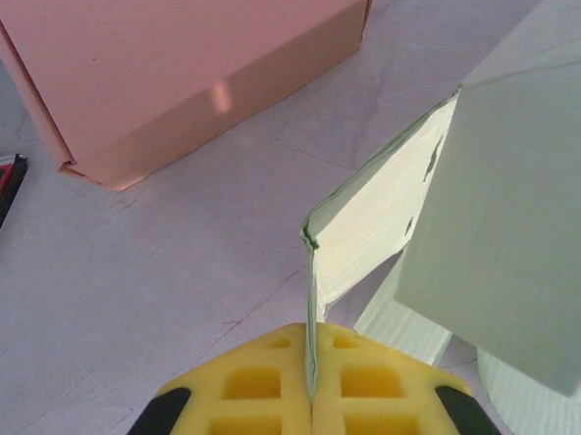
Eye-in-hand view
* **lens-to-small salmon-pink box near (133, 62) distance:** 16.2 cm.
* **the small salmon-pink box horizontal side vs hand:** Left.
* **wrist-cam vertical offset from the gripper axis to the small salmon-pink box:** 5.4 cm up.
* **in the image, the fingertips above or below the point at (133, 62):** Below.
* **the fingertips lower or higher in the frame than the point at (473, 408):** Higher.
